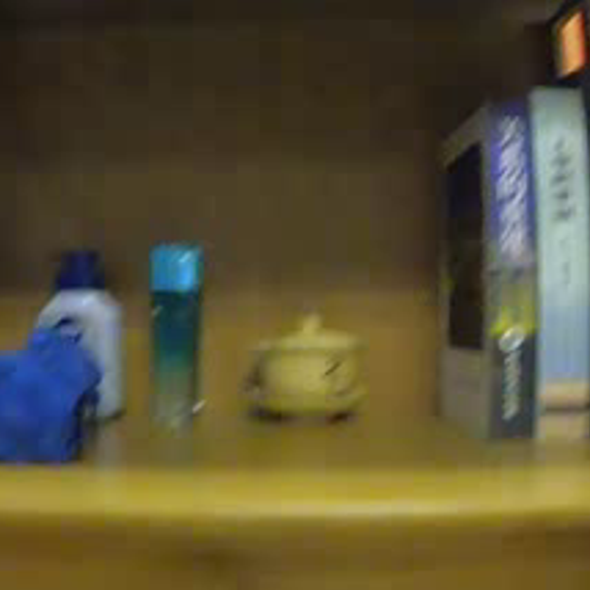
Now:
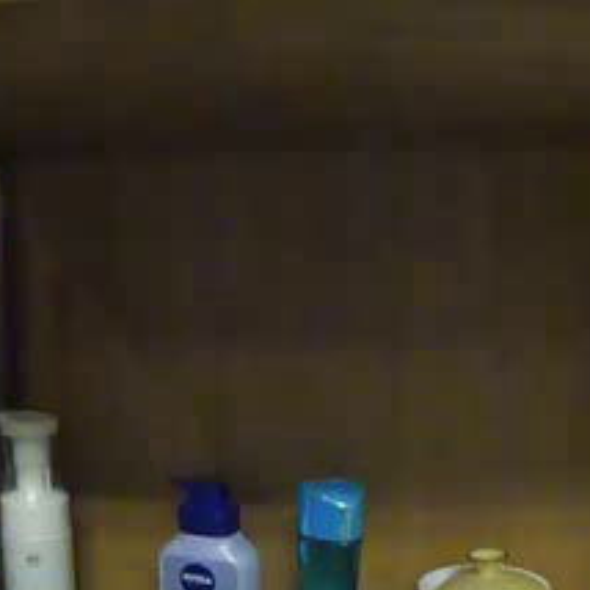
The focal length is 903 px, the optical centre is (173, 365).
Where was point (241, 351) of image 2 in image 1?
[109, 170]
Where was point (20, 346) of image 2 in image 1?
out of view
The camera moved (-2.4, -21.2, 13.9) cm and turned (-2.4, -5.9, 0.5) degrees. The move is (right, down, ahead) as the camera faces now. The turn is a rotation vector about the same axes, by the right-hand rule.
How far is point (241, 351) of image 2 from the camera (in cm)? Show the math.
Match in image 1: (109, 170)
Lens distortion: too large to triangulate
Depth by eye ≈ 60.9 cm
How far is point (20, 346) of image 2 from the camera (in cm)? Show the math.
Match in image 1: out of view, so can't triangulate
Depth by eye ≈ 63.5 cm
